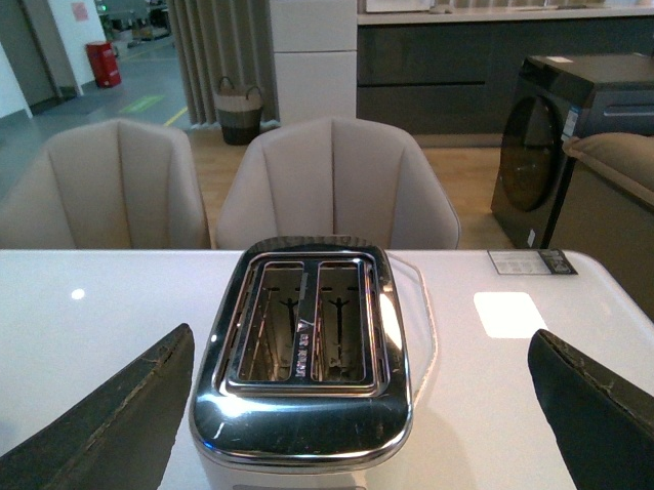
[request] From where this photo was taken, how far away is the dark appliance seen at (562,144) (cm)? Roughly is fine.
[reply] 164 cm
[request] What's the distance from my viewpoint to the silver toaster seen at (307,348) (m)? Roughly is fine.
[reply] 0.31 m
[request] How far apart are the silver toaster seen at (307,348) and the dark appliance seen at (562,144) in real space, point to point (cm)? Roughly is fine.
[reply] 172 cm
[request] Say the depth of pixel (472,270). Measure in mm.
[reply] 708 mm
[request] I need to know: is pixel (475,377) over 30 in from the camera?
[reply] No
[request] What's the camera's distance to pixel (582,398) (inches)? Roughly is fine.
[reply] 3 in
